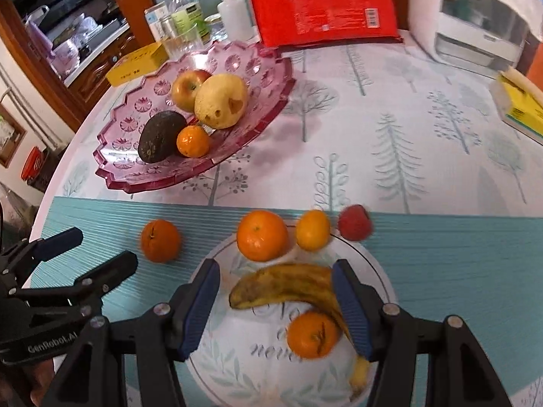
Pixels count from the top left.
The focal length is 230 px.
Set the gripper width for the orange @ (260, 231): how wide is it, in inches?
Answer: It measures about 1.7 inches.
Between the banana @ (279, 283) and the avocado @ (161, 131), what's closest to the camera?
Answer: The banana, by the look of it.
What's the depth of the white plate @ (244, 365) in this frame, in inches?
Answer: That's 6.7 inches.
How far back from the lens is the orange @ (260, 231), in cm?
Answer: It's 19.0 centimeters away.
